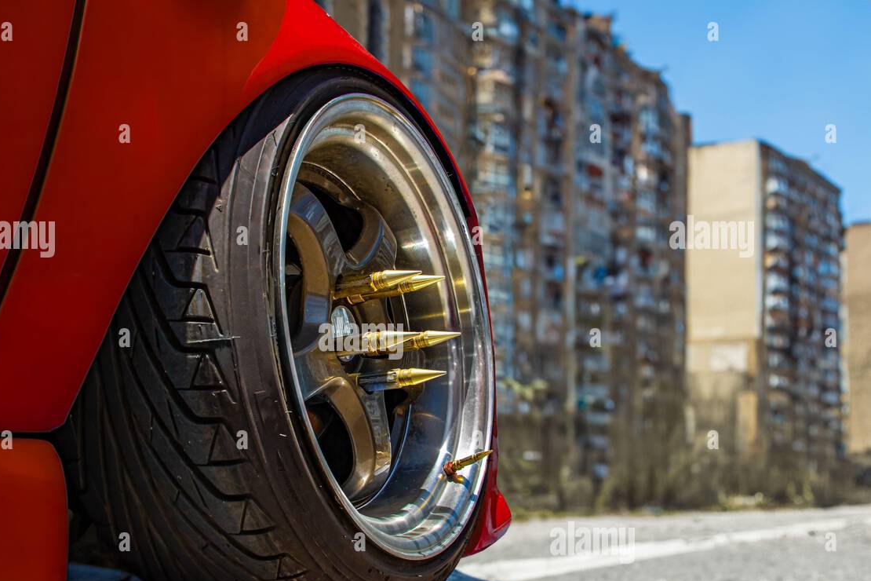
Question: Please tell me whether the black tire or the gold spiked lug nut at (371, 284) is farther from the camera.
Answer: the gold spiked lug nut

Question: Depth reading at the polished wheel lip (feet)?
Answer: around 4.7 feet

Question: How far away from the viewer does the chrome alloy wheel sit (feet)?
Answer: around 4.5 feet

Question: Length of the chrome alloy wheel (longest side) (feet)?
Answer: around 1.5 feet

Question: Could you tell me how long the polished wheel lip is in the real world (feet)?
Answer: around 1.5 feet

